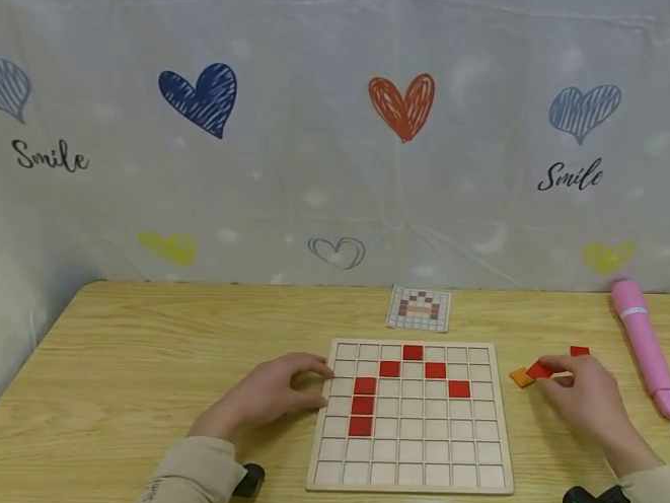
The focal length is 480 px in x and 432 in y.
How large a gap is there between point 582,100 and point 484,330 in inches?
13.57

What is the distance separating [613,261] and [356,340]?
39.4 cm

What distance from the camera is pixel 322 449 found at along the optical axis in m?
0.530

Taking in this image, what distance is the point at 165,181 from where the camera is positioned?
0.645 m

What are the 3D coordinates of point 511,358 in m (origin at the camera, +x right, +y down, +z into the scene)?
(0.232, 0.157, 0.599)

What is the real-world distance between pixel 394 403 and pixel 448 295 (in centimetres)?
21.9

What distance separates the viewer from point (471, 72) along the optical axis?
496mm

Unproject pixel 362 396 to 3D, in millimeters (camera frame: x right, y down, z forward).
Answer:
(33, 196, 577)

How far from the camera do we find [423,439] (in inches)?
20.68

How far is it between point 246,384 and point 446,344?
268 millimetres

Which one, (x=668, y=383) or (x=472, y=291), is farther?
(x=472, y=291)

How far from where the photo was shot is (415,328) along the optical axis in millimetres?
664

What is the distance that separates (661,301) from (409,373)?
0.432 meters

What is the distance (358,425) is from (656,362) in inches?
15.33

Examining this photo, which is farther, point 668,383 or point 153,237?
point 153,237

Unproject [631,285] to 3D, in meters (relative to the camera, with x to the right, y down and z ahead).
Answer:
(0.429, 0.053, 0.636)

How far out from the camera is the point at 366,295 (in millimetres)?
722

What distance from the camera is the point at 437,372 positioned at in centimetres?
59.4

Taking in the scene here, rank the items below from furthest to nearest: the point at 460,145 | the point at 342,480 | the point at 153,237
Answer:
the point at 153,237 > the point at 460,145 > the point at 342,480

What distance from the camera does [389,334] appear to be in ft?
2.151

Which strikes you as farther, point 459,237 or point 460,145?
point 459,237

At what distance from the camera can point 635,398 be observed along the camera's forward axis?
0.538 meters

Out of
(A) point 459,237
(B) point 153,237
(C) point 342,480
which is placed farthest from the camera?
(B) point 153,237
